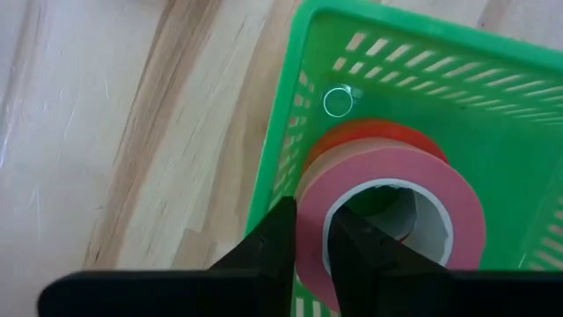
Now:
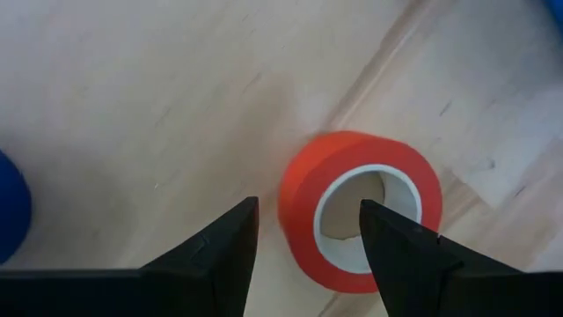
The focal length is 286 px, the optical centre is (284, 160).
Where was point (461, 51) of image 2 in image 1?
out of view
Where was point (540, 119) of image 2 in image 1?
out of view
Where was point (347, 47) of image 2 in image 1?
out of view
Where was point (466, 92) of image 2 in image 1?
out of view
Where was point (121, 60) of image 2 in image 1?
out of view
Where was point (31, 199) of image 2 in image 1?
out of view
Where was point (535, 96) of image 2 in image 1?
out of view
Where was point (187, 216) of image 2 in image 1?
out of view
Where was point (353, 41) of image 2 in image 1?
out of view
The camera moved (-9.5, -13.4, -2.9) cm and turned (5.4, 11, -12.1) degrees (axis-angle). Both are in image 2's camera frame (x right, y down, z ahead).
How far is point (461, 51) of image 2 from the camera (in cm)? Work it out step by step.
Match in image 1: out of view, so can't triangulate
Estimated depth: about 14.6 cm
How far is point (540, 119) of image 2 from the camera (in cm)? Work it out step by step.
Match in image 1: out of view, so can't triangulate
Estimated depth: about 15.9 cm
